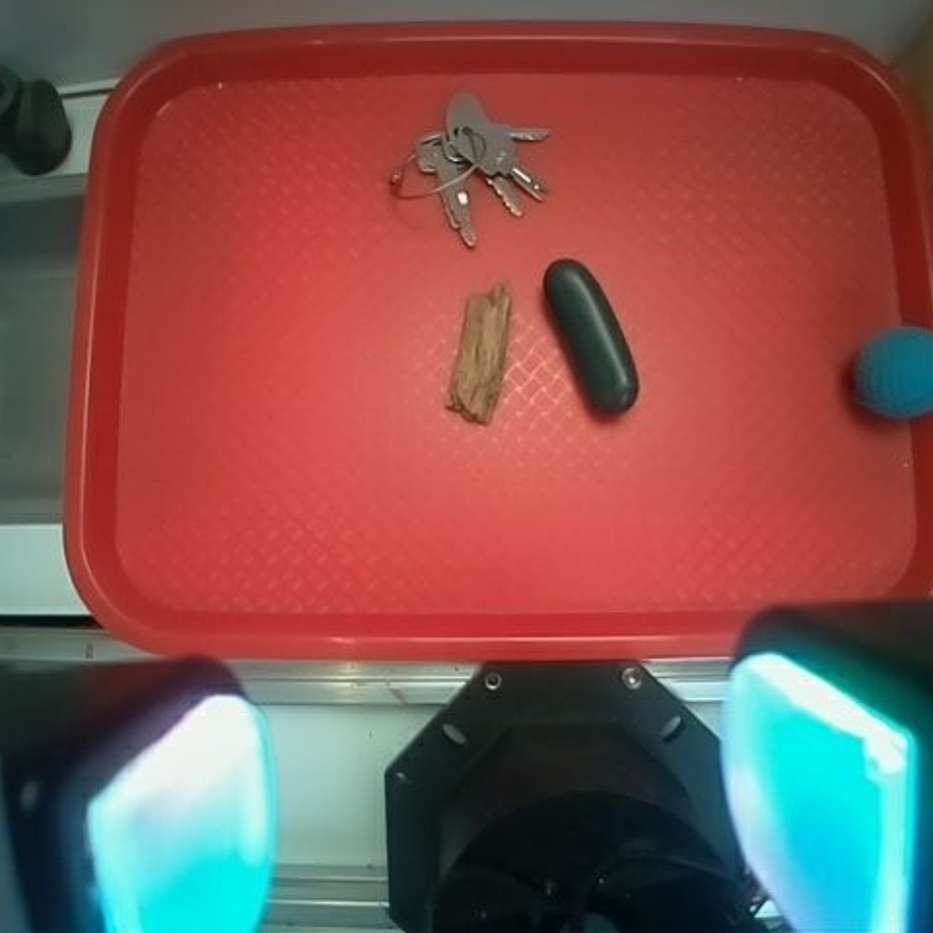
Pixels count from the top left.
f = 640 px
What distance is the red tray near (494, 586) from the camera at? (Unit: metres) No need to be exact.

0.28 m

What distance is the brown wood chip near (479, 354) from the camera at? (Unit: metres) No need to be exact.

0.28 m

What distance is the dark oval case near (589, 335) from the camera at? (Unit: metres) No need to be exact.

0.28 m

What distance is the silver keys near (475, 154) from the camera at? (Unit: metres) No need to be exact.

0.30 m

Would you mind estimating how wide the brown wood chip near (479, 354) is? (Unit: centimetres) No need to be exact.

2 cm

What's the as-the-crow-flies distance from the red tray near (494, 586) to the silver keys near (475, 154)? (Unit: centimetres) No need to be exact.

20 cm

